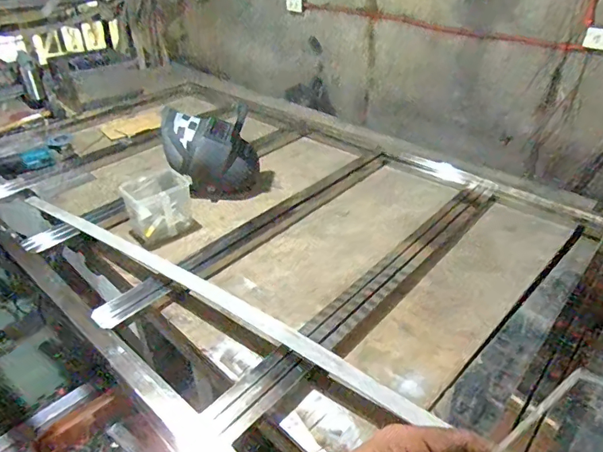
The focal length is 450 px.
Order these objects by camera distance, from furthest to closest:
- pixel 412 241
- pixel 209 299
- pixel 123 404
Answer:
pixel 123 404, pixel 412 241, pixel 209 299

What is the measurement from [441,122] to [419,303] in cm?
147.6

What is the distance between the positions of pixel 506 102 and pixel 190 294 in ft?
5.488

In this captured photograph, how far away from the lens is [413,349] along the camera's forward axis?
3.157 ft

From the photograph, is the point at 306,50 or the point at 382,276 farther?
the point at 306,50

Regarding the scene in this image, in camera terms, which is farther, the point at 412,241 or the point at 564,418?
the point at 412,241

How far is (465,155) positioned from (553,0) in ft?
2.384

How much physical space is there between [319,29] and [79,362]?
206.0 centimetres

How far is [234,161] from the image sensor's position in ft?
4.652

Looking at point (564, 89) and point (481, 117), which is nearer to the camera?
point (564, 89)

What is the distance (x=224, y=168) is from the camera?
4.613 ft

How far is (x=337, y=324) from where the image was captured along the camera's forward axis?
38.18 inches

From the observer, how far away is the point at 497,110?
81.01 inches

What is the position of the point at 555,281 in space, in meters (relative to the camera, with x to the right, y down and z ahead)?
(0.618, 0.137, 1.116)

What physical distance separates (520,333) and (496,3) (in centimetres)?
149.3

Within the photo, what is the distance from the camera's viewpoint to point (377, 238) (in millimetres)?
1267

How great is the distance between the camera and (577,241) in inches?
47.75

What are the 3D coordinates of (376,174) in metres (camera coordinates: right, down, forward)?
(0.258, -0.176, 1.555)

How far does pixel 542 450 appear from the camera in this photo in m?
0.750

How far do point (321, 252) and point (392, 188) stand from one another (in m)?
0.407

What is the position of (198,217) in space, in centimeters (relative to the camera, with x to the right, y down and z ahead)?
(-31.2, -2.6, 133.5)

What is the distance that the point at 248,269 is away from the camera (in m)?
1.148

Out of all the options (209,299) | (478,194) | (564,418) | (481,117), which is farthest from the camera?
(481,117)
